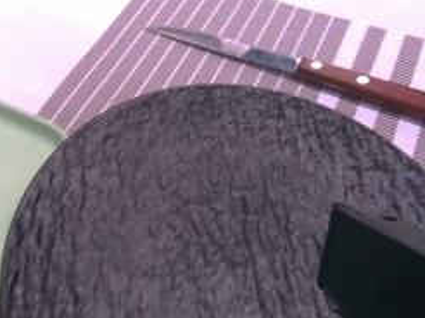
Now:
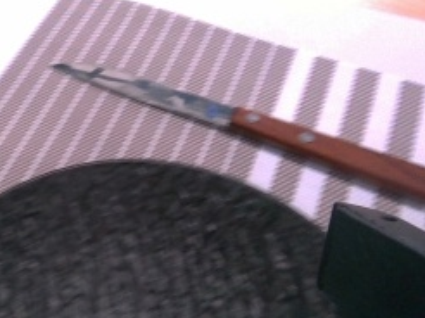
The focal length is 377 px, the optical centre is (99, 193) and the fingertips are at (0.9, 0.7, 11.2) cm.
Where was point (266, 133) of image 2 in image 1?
[328, 76]
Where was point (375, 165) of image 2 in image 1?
[423, 100]
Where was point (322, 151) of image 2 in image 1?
[376, 90]
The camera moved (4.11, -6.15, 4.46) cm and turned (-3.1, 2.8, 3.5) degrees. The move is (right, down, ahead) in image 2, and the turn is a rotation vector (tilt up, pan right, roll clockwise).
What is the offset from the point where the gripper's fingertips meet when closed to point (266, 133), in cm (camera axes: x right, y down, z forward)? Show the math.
Same point in image 1: (328, 76)
Lens distortion: small
With the camera's turn undone = (328, 76) rotated by (3.1, -2.8, -3.5) degrees = (300, 44)
Parallax in y = 44 − 133 = -89 px
Pixels from centre = 44 − 193 = -149 px
Depth = (focal length × move down − pixels from centre × move ahead) ÷ parallax = (377 × (-6.15) − (-149) × 4.46) ÷ (-89) = (-2318.55 − (-664.54)) ÷ (-89) = -1654.01 ÷ (-89) = 18.6 cm
Right of the camera = (x − centre x) × depth ÷ focal length = (266 − 99) × 18.6 ÷ 377 = 8.2 cm
Down from the camera = (y − centre y) × depth ÷ focal length = (133 − 193) × 18.6 ÷ 377 = -3.0 cm
Offset = (right, down, depth) − fingertips = (8.2, -3.0, 18.6) − (0.9, 0.7, 11.2) = (7.3, -3.7, 7.4) cm
Between the fingers? no
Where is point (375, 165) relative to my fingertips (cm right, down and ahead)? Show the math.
Same point in image 1: (423, 100)
Lens distortion: small
With the camera's turn undone = (423, 100) rotated by (3.1, -2.8, -3.5) degrees = (390, 63)
Parallax in y = 63 − 165 = -102 px
Pixels from centre = 63 − 193 = -130 px
Depth = (focal length × move down − pixels from centre × move ahead) ÷ parallax = (377 × (-6.15) − (-130) × 4.46) ÷ (-102) = (-2318.55 − (-579.8)) ÷ (-102) = -1738.75 ÷ (-102) = 17.0 cm
Right of the camera ≈ 12.6 cm
Down from the camera ≈ -1.3 cm
Offset = (right, down, depth) − fingertips = (12.6, -1.3, 17.0) − (0.9, 0.7, 11.2) = (11.7, -2.0, 5.8) cm
Between the fingers? no
